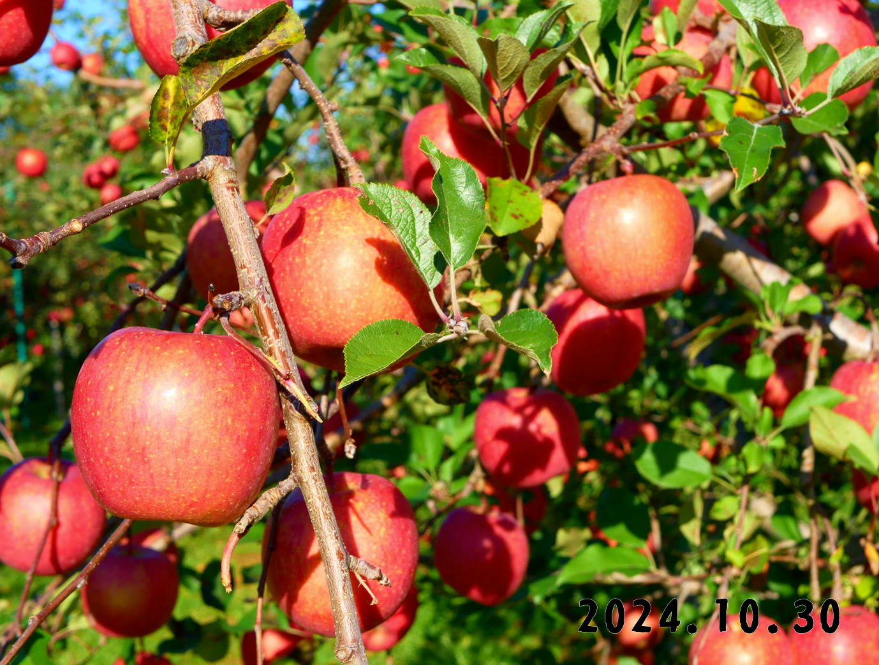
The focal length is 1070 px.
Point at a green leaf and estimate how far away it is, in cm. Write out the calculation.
Pixel: (455, 206)
Opposite edges: (425, 136), (464, 263)
Size in the image = √((464 − 425)² + (263 − 136)²) = 133 px
Actual size ≈ 6.0 cm
Depth = focal length × actual size ÷ size in the image = 1070 × 6.0 ÷ 133 = 48.3 cm
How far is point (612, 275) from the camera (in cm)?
61.1
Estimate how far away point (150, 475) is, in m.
0.441
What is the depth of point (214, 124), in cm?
46.8
